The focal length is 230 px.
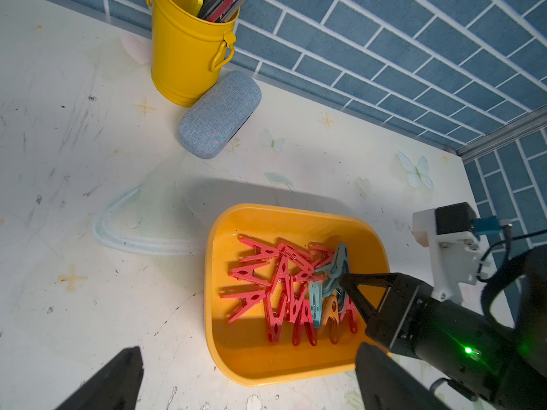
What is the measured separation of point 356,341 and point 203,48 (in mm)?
392

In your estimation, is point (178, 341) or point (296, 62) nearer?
point (178, 341)

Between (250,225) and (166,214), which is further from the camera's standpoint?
(250,225)

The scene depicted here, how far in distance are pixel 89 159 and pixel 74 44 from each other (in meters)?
0.158

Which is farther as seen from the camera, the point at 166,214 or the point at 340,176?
the point at 340,176

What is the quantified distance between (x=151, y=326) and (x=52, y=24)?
14.87 inches

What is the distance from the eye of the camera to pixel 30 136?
0.227 meters

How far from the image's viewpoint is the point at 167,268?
25.0 centimetres

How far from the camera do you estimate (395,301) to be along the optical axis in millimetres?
228

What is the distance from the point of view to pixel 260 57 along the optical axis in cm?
41.2

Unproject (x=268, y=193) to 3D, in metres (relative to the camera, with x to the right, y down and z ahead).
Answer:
(-0.010, -0.015, 0.352)

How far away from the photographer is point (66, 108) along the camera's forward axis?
0.831ft

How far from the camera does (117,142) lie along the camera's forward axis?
0.268 meters

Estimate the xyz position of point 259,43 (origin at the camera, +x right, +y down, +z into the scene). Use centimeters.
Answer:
(-2.6, -24.6, 38.9)

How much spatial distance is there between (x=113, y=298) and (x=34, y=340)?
6.7cm

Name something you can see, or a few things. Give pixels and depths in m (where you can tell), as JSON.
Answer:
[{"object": "shallow yellow-orange plastic tray", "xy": [282, 366]}, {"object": "red plastic clothespins", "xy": [249, 275], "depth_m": 0.282}]

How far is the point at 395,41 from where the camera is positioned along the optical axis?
420 millimetres

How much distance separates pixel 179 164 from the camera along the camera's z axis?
0.976ft
